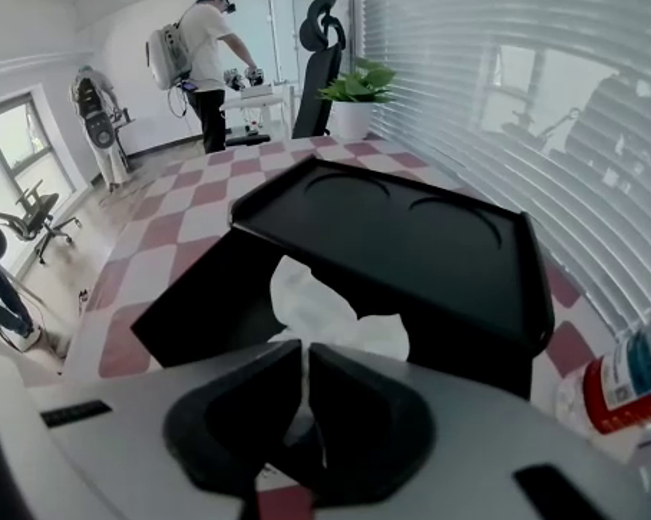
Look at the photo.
The matte black rectangular box seen at column 200, row 297 is how far from the camera? No need to be exact.
Answer: 7 inches
Compare the red-and-white chequered table seen at column 171, row 224 with the spot at pixel column 416, row 126: which one is closer to the camera?
Answer: the red-and-white chequered table seen at column 171, row 224
Depth estimate for the spot at pixel column 445, row 304, please. No need to be exact.
Answer: 5 inches
Give me the direct distance from the red-and-white chequered table seen at column 171, row 224 to the spot at pixel column 416, row 126. No need to be exact.
Answer: 23 inches
Distance of the spot at pixel column 319, row 245 from the lens? No need to be exact.
Answer: 6 inches
